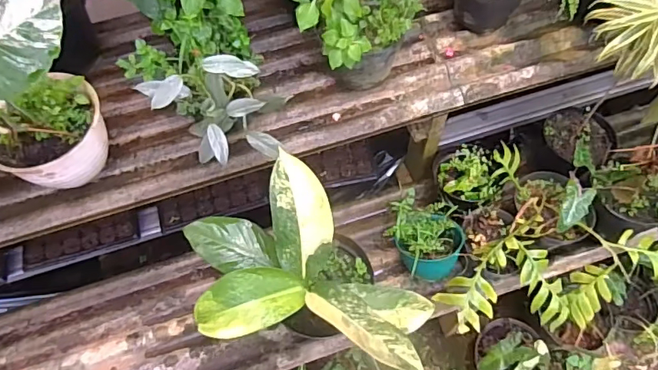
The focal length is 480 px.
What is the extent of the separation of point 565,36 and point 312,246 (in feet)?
2.563

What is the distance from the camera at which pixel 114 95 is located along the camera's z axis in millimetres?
1120

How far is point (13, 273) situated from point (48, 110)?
530 mm

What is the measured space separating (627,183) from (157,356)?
3.642 ft

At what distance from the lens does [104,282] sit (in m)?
1.208

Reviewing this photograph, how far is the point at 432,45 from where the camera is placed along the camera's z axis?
1119 mm

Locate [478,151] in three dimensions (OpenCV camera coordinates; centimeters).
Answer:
(34.5, -7.7, 111.9)

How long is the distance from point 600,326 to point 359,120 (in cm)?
97.5

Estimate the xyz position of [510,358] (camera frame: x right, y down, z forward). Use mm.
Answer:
(469, 449, 1256)

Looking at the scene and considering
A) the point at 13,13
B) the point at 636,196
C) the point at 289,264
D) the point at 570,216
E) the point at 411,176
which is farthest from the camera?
the point at 411,176

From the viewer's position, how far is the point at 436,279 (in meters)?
1.145

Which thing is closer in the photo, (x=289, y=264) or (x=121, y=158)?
(x=289, y=264)

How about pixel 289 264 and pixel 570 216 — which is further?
pixel 570 216

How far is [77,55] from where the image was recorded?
3.525 feet

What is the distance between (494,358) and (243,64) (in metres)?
0.985

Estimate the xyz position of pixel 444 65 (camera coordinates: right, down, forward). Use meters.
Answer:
(0.259, -0.267, 1.084)

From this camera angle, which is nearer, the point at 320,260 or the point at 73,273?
the point at 320,260

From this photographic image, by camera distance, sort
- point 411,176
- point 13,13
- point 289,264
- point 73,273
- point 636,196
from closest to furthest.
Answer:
point 13,13, point 289,264, point 636,196, point 411,176, point 73,273

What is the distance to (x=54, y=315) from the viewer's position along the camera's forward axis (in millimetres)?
1158

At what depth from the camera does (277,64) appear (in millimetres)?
1111

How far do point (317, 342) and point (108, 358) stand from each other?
475 mm

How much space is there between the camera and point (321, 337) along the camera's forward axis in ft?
3.474

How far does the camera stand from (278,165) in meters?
0.801
